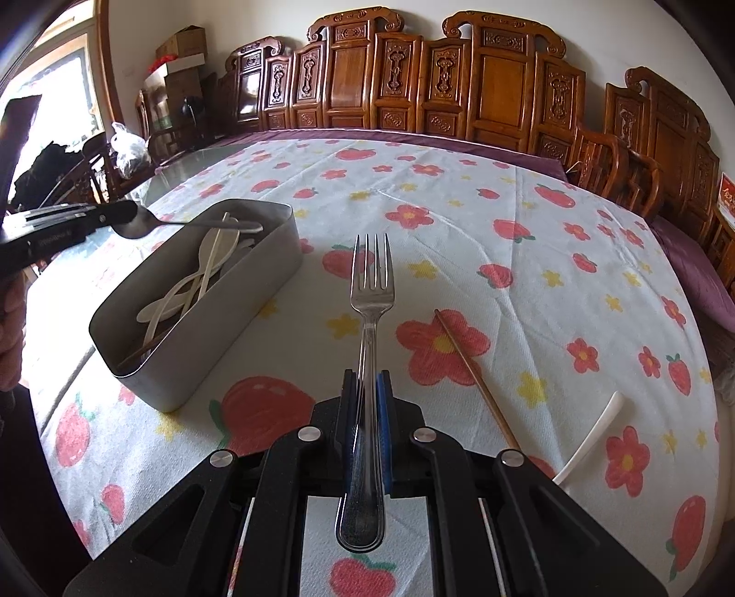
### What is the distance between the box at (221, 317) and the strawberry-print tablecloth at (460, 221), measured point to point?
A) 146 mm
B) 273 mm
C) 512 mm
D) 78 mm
B) 273 mm

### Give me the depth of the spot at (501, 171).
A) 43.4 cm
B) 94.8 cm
A) 43.4 cm

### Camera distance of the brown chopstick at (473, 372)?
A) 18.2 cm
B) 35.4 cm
A) 18.2 cm

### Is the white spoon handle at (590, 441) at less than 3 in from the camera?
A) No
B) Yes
A) No

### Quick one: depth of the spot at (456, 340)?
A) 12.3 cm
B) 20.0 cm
B) 20.0 cm

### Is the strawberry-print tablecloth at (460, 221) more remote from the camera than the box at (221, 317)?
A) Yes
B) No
A) Yes

